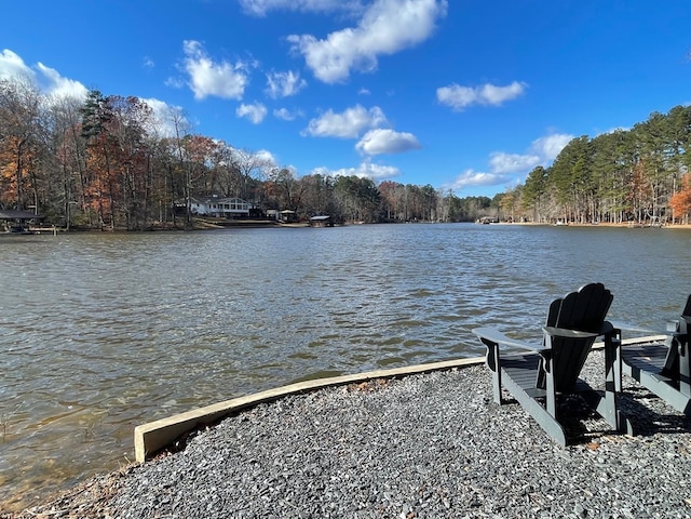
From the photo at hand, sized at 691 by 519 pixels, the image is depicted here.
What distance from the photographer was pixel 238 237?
44719mm

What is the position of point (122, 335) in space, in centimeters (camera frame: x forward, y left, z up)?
(736, 417, -143)

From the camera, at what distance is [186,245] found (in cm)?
3041

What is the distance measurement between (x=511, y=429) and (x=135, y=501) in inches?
106

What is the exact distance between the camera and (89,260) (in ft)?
65.3

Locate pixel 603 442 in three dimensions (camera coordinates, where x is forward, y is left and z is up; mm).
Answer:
(2871, -1880, -1336)

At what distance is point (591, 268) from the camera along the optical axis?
17219 mm

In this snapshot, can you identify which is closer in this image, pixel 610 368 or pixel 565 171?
pixel 610 368

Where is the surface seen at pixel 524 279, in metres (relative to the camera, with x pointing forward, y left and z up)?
(14.32, -6.51, -0.73)

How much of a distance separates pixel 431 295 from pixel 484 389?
24.4 feet

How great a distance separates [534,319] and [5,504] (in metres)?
8.64

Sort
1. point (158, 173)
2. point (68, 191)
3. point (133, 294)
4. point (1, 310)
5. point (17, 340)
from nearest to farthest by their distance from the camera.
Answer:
1. point (17, 340)
2. point (1, 310)
3. point (133, 294)
4. point (68, 191)
5. point (158, 173)

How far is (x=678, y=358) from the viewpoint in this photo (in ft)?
10.9

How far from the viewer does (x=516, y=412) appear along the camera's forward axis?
3.38 meters

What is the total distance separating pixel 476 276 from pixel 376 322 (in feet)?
27.1

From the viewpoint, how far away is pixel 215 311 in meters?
9.31

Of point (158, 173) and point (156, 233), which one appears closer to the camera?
point (156, 233)

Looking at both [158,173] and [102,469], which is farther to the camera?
[158,173]

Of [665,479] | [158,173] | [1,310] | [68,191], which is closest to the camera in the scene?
[665,479]

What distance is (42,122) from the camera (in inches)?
2067

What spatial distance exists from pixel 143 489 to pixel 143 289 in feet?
35.5

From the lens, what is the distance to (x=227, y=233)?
55.6 metres

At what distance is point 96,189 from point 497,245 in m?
46.6
